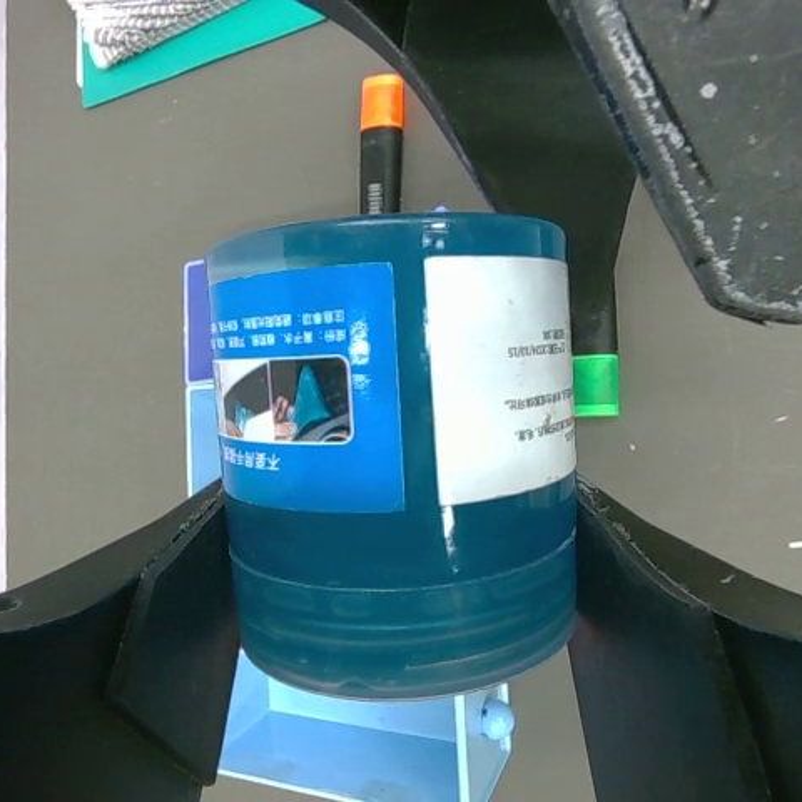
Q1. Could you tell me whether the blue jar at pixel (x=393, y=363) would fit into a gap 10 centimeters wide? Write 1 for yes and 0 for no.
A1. 1

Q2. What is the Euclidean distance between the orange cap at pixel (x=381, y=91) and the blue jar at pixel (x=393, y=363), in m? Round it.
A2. 0.36 meters

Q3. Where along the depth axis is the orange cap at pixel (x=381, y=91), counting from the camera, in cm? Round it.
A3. 40 centimeters

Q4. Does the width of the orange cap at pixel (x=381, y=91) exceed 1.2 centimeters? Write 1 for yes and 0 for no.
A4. 1

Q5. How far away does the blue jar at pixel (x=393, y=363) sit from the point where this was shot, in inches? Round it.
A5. 4 inches

